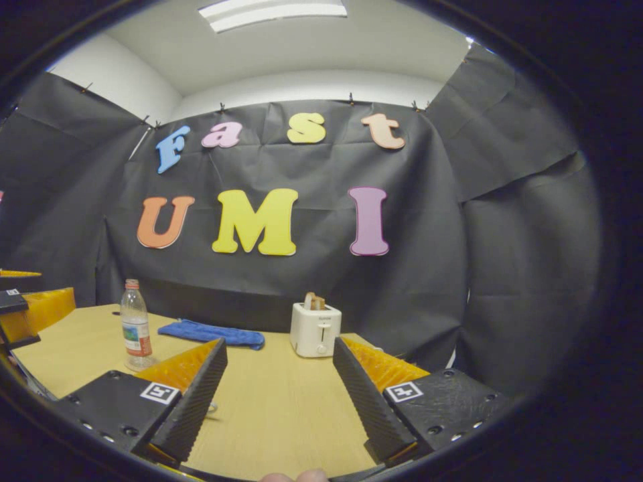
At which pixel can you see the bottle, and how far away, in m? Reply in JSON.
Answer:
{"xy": [136, 326], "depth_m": 0.271}

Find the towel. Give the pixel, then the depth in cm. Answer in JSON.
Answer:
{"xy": [213, 333], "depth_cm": 58.5}

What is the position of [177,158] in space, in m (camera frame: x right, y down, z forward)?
(-0.813, -0.572, 0.952)

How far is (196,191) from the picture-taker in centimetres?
88.5

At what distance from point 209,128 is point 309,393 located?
1511 millimetres

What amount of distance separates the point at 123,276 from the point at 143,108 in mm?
1683

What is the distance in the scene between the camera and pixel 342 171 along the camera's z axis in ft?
2.982

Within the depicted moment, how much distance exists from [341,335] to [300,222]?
53.6 centimetres

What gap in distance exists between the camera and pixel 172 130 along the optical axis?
1036mm

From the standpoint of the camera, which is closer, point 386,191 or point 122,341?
point 122,341

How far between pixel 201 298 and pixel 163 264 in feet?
0.878

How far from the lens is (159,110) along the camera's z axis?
1.200m

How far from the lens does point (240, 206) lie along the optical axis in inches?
34.07

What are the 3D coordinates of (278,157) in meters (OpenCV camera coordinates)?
(-0.194, -0.463, 0.950)

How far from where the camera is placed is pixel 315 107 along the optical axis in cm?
106.7

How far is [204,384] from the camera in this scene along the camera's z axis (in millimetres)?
76

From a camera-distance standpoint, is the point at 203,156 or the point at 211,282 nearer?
the point at 211,282

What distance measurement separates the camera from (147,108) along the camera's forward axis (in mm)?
1033

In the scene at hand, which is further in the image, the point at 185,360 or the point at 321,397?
the point at 321,397
